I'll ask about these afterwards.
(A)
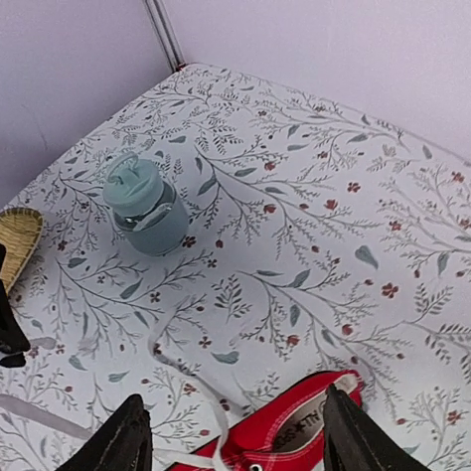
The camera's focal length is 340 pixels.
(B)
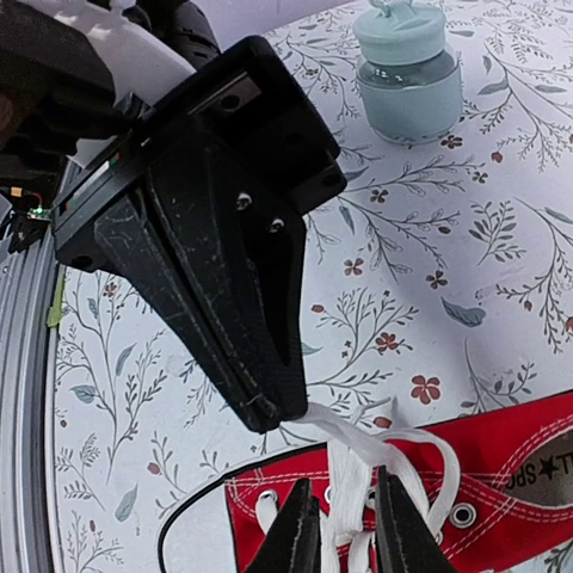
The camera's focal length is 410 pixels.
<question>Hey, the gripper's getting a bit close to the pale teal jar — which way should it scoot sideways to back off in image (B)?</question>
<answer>Left.</answer>
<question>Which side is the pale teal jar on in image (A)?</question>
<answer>Left.</answer>
